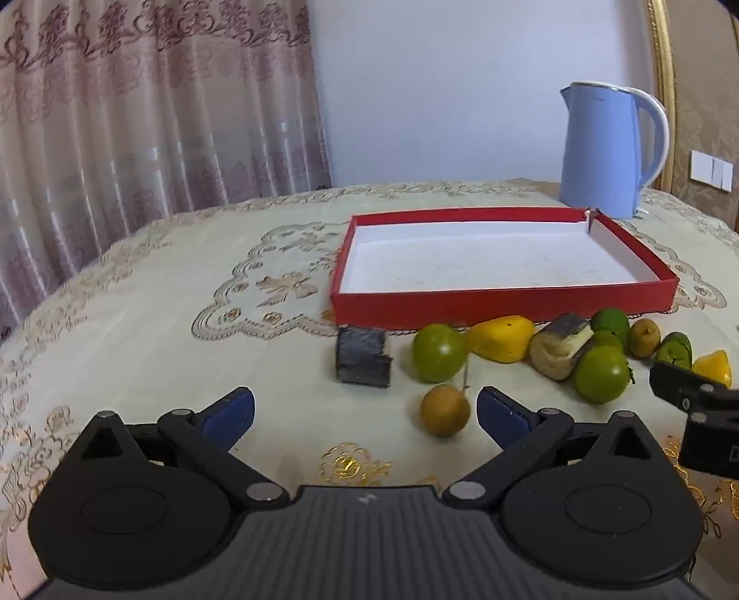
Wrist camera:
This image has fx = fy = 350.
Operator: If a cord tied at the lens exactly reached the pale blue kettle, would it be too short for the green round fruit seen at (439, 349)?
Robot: no
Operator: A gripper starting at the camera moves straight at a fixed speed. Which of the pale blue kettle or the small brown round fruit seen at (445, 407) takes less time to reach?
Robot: the small brown round fruit
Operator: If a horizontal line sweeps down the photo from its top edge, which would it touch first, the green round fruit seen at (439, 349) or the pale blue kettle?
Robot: the pale blue kettle
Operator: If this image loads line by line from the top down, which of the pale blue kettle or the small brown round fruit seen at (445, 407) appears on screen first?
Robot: the pale blue kettle
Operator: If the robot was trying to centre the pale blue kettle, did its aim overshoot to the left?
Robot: yes
